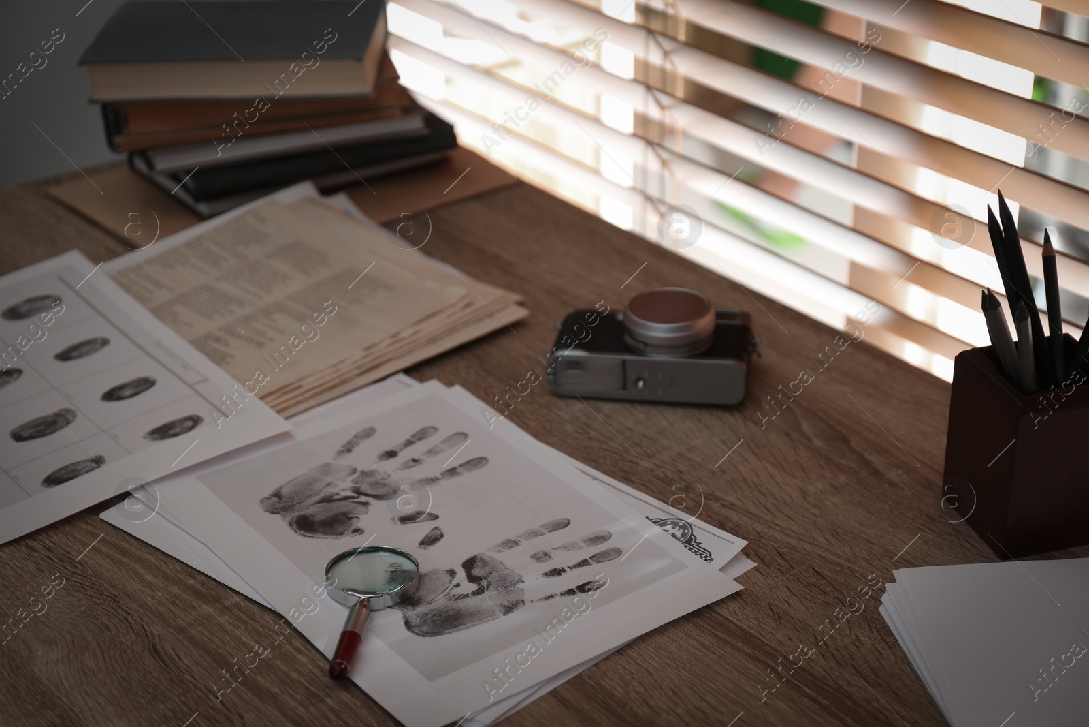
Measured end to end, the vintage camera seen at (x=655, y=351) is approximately 124 mm.
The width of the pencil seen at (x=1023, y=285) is 8 mm.
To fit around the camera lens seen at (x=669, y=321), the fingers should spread 53 mm.
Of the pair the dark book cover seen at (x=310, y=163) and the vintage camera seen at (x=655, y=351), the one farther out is the dark book cover.
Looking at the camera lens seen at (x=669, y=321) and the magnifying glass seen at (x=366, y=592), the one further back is the camera lens.
